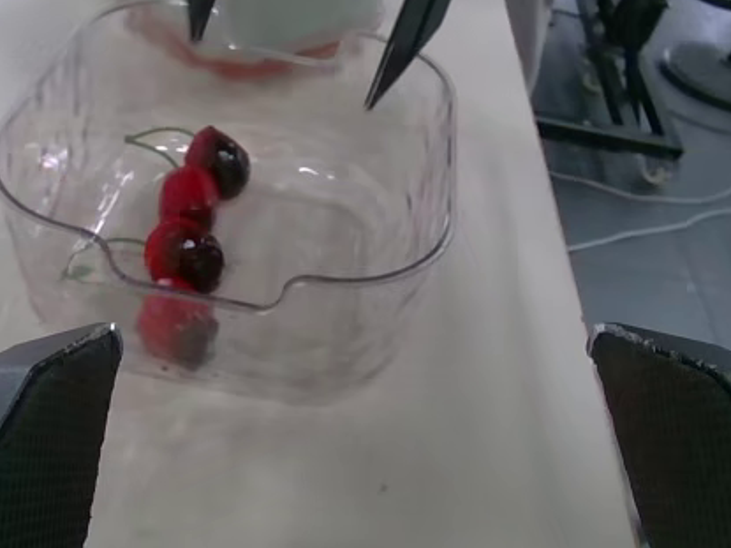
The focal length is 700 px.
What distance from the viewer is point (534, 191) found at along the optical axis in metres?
0.38

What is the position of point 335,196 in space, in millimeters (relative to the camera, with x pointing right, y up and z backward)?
(-15, 37, -339)

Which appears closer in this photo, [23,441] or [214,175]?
[23,441]

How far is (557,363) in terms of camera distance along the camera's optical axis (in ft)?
0.96

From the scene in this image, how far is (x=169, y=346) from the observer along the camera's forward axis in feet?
0.80

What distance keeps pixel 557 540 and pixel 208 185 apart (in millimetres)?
186

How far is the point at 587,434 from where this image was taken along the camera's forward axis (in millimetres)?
270

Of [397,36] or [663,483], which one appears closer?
[663,483]

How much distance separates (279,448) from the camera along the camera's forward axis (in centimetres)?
23.6

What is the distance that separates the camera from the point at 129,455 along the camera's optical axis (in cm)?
22.1

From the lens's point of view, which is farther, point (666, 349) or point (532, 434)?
point (532, 434)

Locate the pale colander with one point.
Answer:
[277, 4]

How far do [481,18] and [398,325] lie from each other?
30.8cm

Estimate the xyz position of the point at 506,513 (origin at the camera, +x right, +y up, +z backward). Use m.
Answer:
(0.047, -0.081, -0.237)

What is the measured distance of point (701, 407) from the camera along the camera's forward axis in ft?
0.26

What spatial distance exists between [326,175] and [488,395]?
0.14 m

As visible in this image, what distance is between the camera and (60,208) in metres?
0.29
